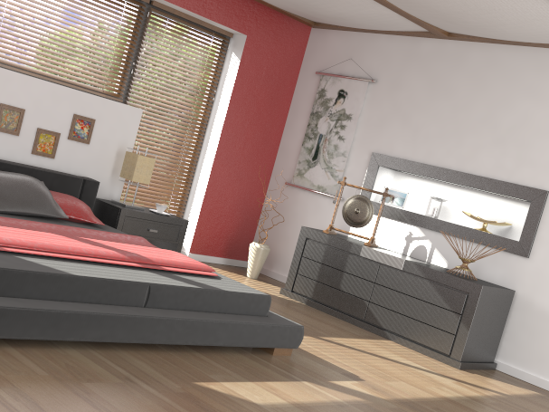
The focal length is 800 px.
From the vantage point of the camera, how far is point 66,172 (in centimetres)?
609

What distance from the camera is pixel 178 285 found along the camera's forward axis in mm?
4071

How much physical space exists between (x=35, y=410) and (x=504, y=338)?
4.28 m

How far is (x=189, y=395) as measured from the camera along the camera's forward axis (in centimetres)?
336

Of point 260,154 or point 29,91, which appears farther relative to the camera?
point 260,154

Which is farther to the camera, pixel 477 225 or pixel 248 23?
pixel 248 23

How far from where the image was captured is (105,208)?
20.1 ft

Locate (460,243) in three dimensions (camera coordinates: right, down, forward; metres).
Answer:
(1.46, 0.29, 6.48)

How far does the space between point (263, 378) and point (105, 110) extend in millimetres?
3046

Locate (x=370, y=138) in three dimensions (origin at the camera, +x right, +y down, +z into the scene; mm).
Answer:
(838, -589, 7193)

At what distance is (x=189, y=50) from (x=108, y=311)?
389cm

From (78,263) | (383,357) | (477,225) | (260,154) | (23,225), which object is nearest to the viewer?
(78,263)

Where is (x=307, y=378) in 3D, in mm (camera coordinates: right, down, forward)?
(174, 903, 4233)

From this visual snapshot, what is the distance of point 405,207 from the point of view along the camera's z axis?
7.15 meters

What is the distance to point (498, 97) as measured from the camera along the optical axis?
645cm

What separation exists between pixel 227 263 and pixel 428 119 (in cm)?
231

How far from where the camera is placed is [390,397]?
4.34 metres

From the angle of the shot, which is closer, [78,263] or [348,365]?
[78,263]

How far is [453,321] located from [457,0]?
7.20ft

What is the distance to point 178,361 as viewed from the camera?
3.82 meters

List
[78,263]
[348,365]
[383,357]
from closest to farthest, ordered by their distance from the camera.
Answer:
[78,263], [348,365], [383,357]

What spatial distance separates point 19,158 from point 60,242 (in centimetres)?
195

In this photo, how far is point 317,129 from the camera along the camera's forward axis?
7.58m
